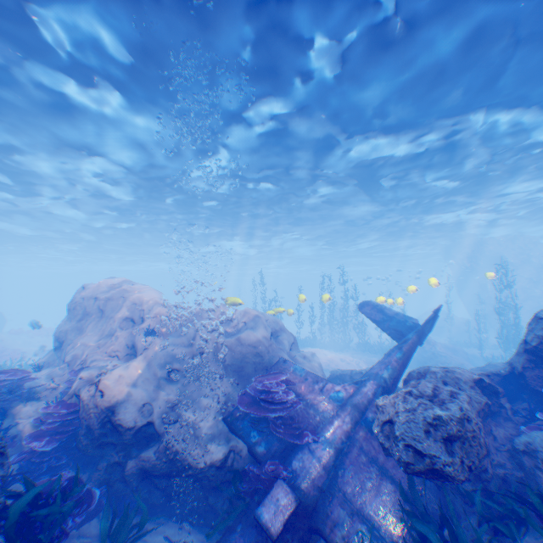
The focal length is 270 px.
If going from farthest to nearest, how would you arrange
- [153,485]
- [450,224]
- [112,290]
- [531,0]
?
[450,224] > [112,290] > [531,0] > [153,485]

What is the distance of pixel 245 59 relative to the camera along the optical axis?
30.9ft

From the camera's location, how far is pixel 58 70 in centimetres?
983

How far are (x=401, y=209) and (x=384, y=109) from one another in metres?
14.0

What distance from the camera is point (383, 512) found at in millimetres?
5793

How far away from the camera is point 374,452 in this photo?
21.5 ft

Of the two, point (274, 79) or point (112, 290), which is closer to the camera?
point (274, 79)

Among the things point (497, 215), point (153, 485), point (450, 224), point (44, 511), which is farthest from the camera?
point (450, 224)

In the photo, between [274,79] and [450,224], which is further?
[450,224]

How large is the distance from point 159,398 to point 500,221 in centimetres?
3463

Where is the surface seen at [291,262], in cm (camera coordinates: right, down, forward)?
(397, -178, 5412)

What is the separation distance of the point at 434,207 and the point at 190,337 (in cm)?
2374

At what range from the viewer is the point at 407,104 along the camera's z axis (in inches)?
455

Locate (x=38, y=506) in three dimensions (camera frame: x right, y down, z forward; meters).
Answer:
(-3.89, 3.93, 4.53)

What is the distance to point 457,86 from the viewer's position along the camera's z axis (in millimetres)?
10570

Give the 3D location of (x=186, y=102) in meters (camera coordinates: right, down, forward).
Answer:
(-3.57, -7.09, 11.37)

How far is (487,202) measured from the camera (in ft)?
74.1

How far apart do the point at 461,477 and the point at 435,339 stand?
33664mm

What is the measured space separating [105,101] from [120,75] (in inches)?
73.5

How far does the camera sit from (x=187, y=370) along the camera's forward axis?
8.48 m

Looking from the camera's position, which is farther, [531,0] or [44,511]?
[531,0]

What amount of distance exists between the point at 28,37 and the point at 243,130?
7.83 meters

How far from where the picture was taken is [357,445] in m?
6.64
